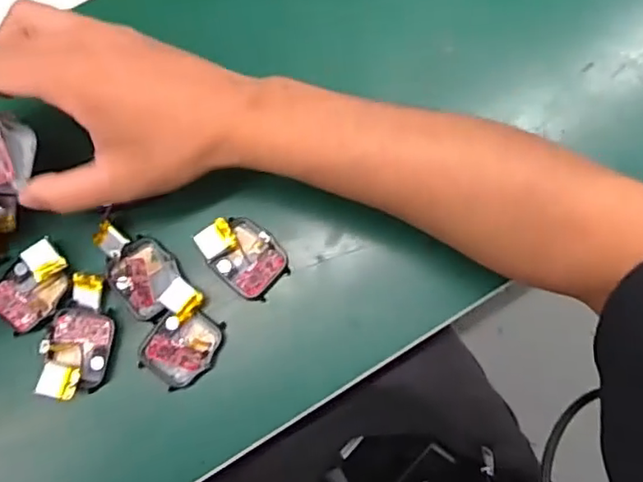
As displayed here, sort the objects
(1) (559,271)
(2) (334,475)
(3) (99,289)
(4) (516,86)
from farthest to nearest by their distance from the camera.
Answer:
(2) (334,475)
(4) (516,86)
(3) (99,289)
(1) (559,271)

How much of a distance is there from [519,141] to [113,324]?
249 millimetres

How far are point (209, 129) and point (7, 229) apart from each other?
0.146 metres

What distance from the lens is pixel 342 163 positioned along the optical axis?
1.000 feet

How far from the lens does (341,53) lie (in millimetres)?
404

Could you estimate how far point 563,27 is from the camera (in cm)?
40.7

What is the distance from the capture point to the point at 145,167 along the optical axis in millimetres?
294

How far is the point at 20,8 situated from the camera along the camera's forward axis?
0.292 m

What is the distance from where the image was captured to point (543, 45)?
0.405 m

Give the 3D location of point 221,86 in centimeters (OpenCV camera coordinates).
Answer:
(-5.0, -7.7, 29.9)

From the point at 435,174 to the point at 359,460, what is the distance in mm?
290

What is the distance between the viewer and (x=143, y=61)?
287 mm

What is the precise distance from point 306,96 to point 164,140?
0.075 metres

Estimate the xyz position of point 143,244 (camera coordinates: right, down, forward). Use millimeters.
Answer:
(-107, 2, 359)

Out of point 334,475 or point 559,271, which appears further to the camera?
point 334,475

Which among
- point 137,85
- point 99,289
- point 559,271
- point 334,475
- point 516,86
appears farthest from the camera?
point 334,475

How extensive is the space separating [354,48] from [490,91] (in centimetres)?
9.5

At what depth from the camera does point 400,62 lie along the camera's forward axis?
0.405 meters

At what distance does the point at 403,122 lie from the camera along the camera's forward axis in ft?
1.008

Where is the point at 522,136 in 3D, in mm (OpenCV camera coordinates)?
(103, -53, 307)

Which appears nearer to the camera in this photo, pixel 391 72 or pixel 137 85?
pixel 137 85

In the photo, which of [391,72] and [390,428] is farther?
[390,428]

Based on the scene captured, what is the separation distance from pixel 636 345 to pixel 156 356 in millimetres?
254
